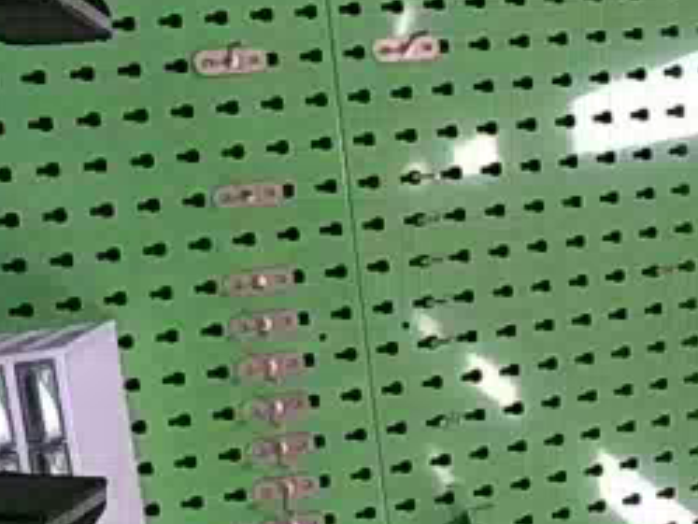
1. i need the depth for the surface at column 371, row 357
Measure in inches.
Roughly 28.5 inches
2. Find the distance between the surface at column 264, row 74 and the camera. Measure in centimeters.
Roughly 68.8 centimeters
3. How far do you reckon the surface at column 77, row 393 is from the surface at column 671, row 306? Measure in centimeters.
Roughly 68.8 centimeters
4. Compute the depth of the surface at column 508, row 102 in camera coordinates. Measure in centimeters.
Roughly 71.1 centimeters
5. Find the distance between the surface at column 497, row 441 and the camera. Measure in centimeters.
Roughly 74.5 centimeters
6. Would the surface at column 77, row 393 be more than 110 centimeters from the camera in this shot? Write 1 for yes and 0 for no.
0
